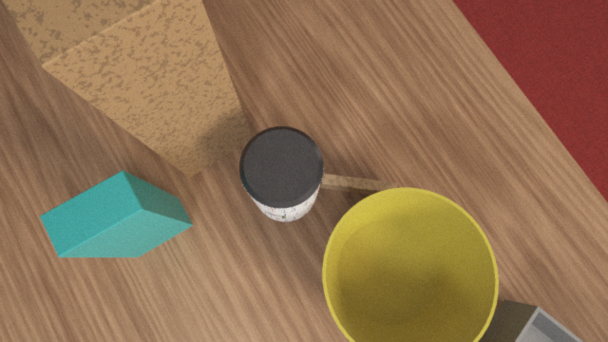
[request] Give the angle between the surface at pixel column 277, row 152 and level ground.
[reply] 0°
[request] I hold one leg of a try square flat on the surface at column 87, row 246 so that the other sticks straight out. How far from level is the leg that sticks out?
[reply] 1°
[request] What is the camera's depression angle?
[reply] 78°
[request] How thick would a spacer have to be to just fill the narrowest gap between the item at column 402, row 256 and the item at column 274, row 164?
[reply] 0.029 m
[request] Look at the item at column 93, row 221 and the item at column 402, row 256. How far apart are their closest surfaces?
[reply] 0.134 m
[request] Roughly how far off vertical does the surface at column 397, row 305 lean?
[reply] 90°
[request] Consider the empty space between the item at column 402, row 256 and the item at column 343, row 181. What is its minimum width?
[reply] 0.015 m
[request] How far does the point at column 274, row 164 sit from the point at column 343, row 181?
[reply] 0.114 m
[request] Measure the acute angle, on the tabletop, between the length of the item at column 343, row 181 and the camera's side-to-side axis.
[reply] 8°
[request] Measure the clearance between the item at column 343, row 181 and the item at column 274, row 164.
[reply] 0.004 m
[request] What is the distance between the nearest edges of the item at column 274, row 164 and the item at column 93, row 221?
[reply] 0.070 m
